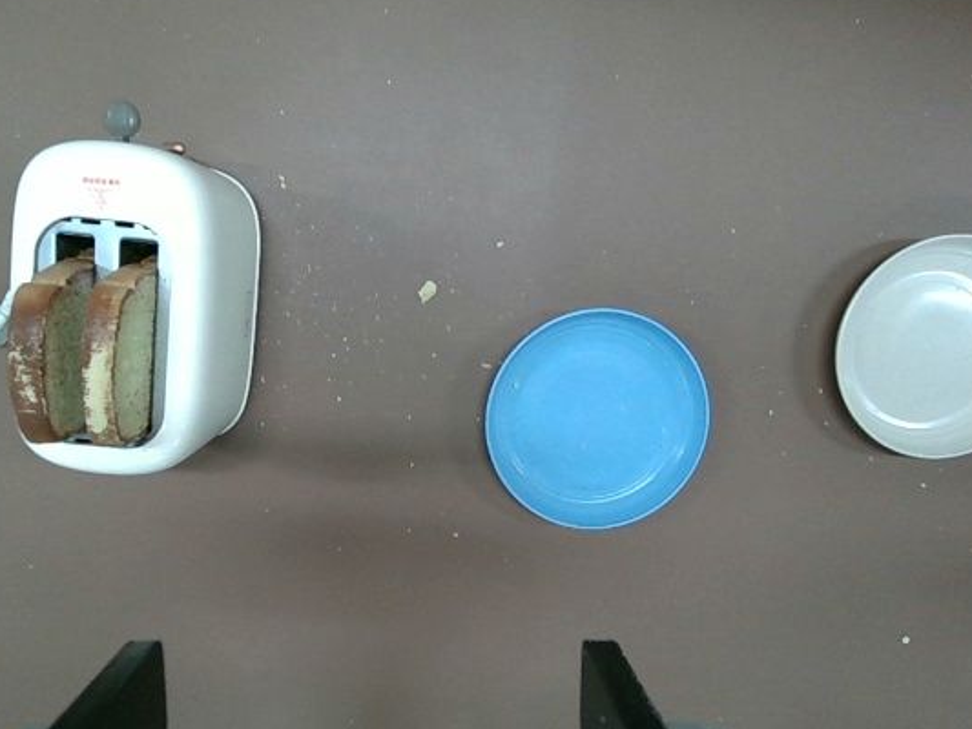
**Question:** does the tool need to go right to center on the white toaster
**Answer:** No.

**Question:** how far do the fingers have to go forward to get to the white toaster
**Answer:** 35.1 centimetres.

